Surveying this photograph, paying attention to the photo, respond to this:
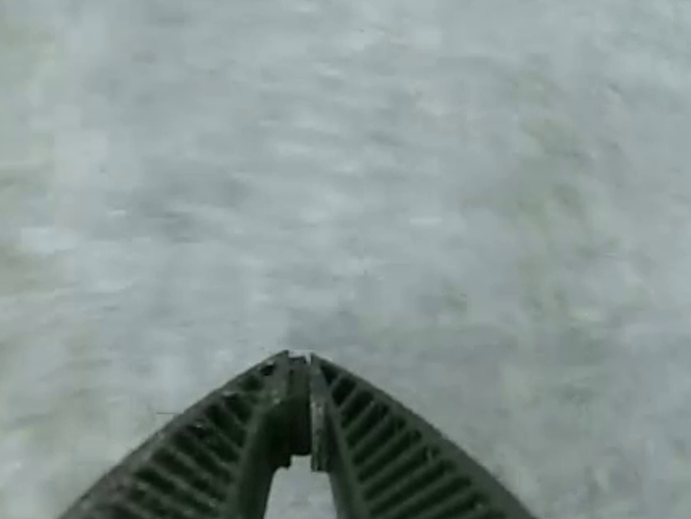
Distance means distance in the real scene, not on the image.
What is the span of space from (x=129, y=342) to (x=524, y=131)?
4.80 inches

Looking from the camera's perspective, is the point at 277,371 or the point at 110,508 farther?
the point at 277,371

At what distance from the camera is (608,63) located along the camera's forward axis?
22.3 cm

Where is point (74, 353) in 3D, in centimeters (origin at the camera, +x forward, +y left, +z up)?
(16.2, 6.0, -2.1)

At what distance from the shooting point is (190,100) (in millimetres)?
184

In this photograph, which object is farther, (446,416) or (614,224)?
(614,224)

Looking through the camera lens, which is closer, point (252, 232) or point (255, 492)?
point (255, 492)

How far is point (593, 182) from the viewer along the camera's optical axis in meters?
0.21

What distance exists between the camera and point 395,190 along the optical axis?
7.53 inches

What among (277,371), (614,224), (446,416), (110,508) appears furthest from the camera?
(614,224)

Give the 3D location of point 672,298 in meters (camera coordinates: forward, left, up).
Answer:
(0.206, -0.092, -0.011)

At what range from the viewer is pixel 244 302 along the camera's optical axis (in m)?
0.17

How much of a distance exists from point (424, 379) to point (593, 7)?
131 mm

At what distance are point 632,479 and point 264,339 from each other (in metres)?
0.10

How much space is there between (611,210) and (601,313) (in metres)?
0.03

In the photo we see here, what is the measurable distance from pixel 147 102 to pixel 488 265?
96 millimetres

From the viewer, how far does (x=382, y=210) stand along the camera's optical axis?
0.618 feet

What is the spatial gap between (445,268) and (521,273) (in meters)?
0.02

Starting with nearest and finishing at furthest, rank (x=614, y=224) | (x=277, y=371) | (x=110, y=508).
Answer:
(x=110, y=508) < (x=277, y=371) < (x=614, y=224)

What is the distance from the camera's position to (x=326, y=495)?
6.55 inches

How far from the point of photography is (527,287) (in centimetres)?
19.3

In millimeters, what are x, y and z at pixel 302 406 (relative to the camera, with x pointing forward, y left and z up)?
(126, 8, -26)

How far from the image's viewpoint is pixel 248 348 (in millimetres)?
170
